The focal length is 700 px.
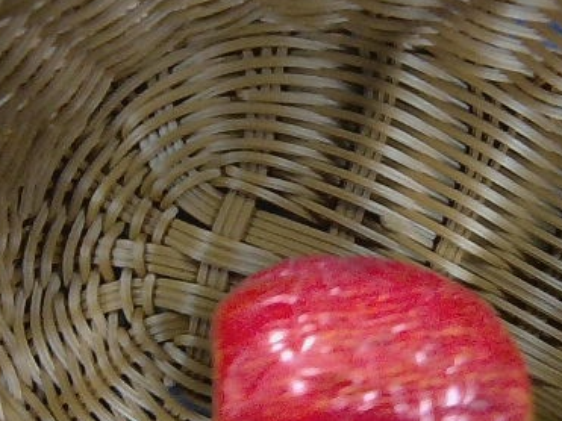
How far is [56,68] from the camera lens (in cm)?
17.9

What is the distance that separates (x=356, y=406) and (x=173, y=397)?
0.077m

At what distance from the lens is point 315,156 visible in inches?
8.04

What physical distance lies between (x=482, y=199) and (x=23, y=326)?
5.48 inches

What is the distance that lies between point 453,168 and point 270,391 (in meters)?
0.091

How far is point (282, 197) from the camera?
0.204 metres

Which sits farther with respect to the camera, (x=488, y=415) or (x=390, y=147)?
(x=390, y=147)

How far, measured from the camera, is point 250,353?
6.24 inches

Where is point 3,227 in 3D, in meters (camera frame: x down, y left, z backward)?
(0.005, 0.076, -0.198)

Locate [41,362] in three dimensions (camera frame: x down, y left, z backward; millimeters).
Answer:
(44, 69, -206)

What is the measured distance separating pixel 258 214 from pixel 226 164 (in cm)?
1.7

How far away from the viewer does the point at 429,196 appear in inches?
8.21

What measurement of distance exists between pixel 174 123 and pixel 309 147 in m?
0.039

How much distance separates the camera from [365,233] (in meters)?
0.206

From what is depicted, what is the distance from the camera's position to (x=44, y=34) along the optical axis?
0.551 ft

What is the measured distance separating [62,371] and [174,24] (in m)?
0.103

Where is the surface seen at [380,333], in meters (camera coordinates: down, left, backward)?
(0.028, -0.022, -0.156)

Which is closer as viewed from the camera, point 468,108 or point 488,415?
point 488,415

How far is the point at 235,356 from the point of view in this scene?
0.161 m

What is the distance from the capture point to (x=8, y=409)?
19.7 cm
